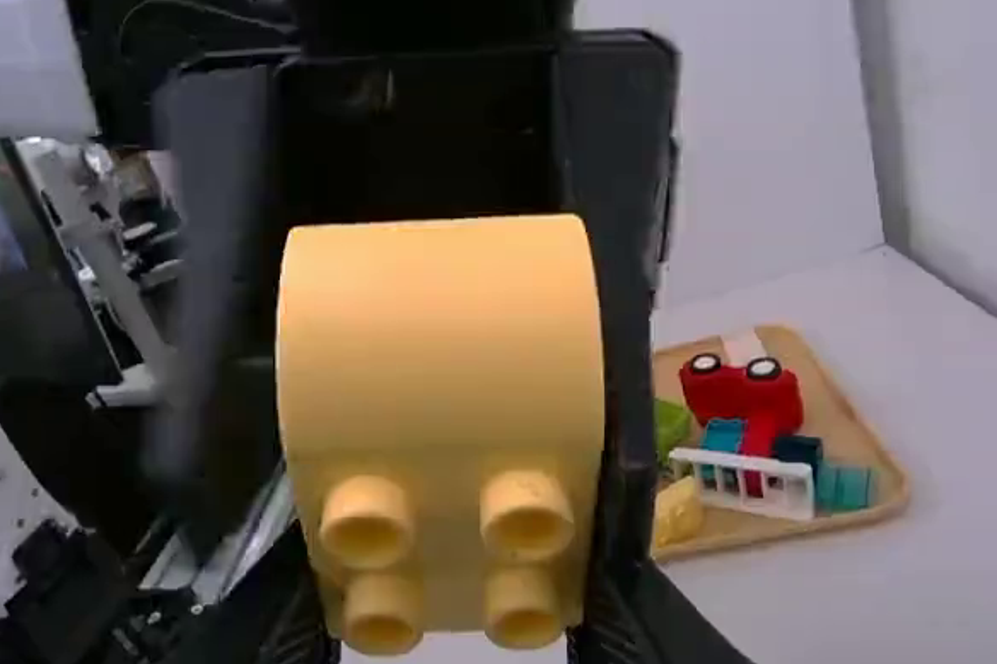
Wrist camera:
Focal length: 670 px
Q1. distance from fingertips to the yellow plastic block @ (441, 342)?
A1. Approximately 43 mm.

